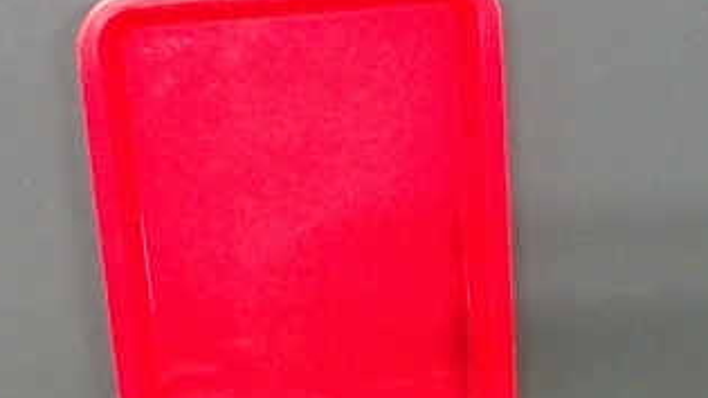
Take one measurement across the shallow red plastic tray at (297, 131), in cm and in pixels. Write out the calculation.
True size: about 26.4 cm
Opposite edges: (101, 238), (507, 210)
Apparent size = sqrt((507 - 101)^2 + (238 - 210)^2) = 407 px
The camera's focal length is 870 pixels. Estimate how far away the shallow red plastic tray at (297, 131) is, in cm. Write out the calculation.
Distance = focal length * true size / apparent size = 870 * 26.4 / 407 = 56.4 cm
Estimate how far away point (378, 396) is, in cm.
59.9
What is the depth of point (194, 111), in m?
0.573
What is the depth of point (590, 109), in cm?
56.8
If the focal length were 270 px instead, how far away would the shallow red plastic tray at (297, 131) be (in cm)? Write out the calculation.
Distance = focal length * true size / apparent size = 270 * 26.4 / 407 = 17.5 cm
